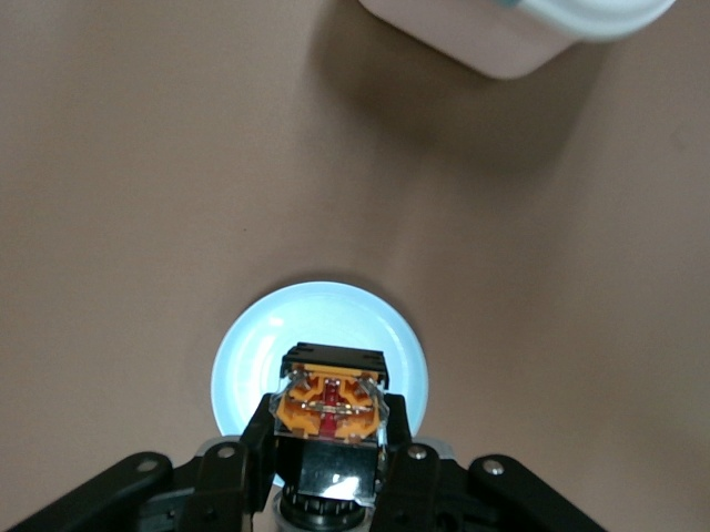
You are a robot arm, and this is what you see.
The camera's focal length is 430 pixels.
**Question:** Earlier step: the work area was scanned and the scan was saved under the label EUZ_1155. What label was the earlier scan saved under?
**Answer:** EUZ_1155

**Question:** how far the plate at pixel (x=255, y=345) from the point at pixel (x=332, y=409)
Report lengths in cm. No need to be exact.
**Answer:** approximately 26 centimeters

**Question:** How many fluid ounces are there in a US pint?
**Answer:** There are 16 US fluid ounces in one US pint.

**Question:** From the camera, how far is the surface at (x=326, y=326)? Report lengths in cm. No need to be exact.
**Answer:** approximately 38 centimeters

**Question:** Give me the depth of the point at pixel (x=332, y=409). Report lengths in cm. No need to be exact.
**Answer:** approximately 13 centimeters

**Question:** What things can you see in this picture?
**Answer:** A round plate, part of a pale container, and a robot gripper

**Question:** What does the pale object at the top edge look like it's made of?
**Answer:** Plastic, by the look of it

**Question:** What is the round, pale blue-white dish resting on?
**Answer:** The dish is resting on a plain brownish surface.

